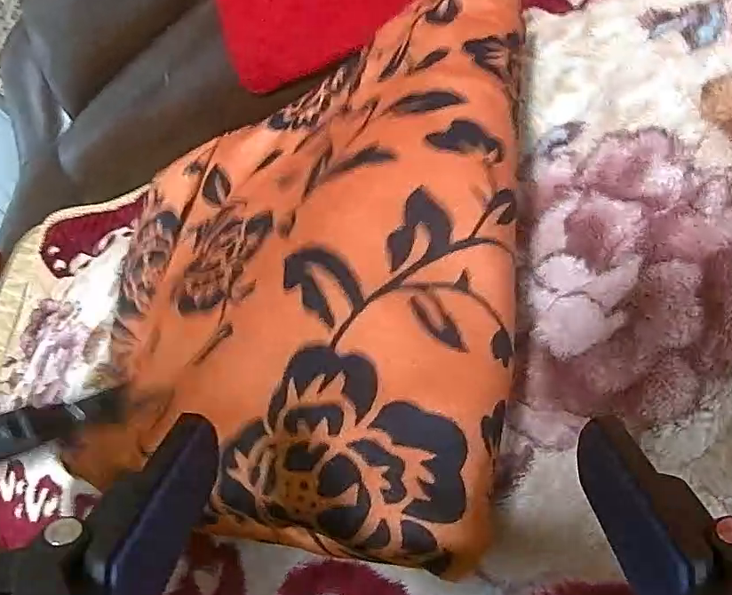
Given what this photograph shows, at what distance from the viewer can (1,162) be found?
1.02m

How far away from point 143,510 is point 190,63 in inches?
21.73

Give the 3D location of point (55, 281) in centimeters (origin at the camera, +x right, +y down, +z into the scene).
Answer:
(-40.2, -1.4, 62.3)

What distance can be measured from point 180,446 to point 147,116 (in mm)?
591

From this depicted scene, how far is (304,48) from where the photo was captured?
0.44 metres

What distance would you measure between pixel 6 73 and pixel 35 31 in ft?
0.79

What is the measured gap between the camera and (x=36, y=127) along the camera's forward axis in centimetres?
82.6

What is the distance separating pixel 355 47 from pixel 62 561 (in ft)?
1.41

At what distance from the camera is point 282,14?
0.44 metres

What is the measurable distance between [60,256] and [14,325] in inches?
4.88

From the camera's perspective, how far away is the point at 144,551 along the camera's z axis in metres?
0.08

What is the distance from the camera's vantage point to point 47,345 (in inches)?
20.37

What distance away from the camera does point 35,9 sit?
69.6cm

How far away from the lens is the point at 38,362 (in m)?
0.51

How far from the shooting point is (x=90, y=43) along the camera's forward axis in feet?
2.16

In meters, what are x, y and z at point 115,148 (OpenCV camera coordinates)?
(-0.332, -0.189, 0.642)

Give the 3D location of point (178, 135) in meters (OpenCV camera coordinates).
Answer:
(-0.212, -0.178, 0.565)
